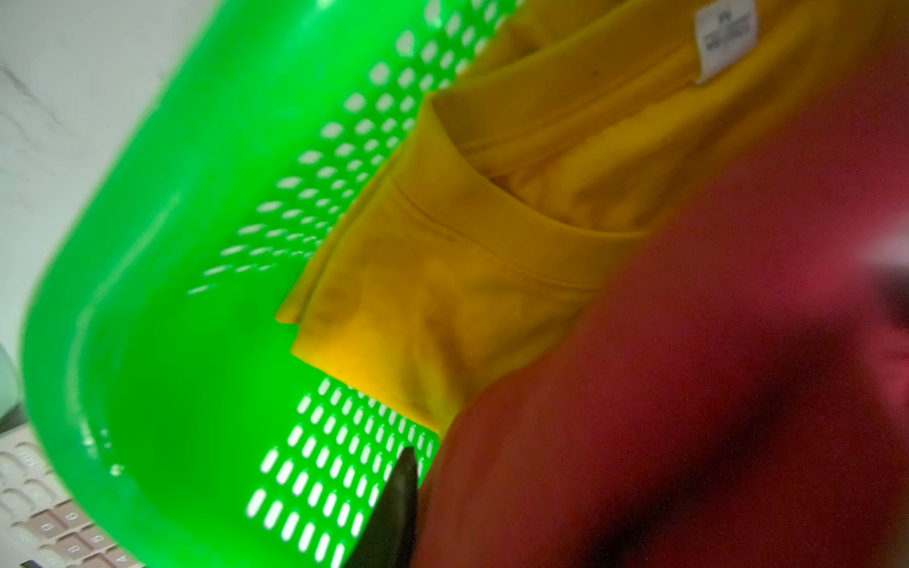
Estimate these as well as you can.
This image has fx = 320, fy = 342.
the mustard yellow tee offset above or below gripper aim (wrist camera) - up: 74 mm
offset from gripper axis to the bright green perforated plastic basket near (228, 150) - left: 52 mm; up: 80 mm
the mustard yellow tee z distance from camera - 108 mm
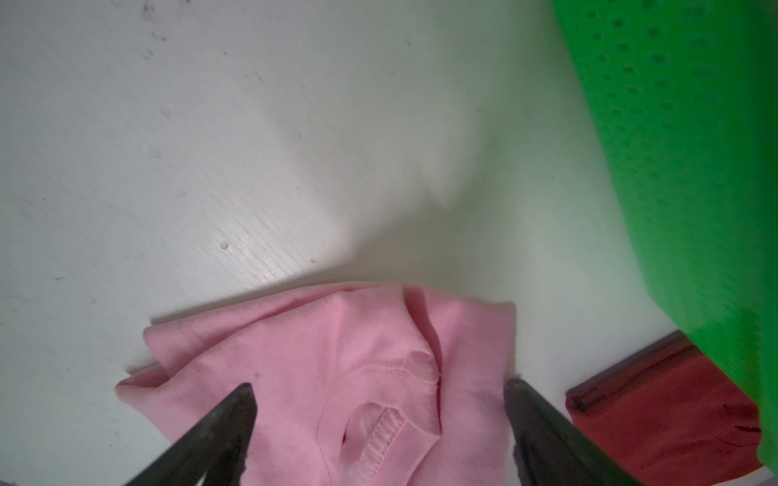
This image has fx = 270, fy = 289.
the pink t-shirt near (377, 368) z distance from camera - 155 mm
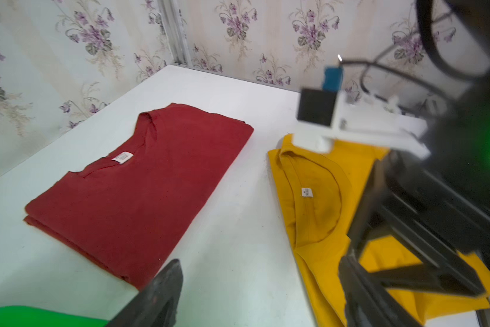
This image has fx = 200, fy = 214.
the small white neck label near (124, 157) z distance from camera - 348 mm
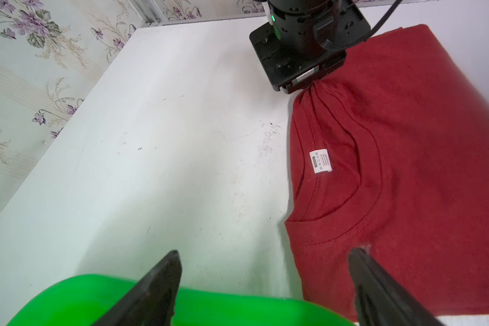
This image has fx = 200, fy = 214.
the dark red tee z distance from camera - 180 mm
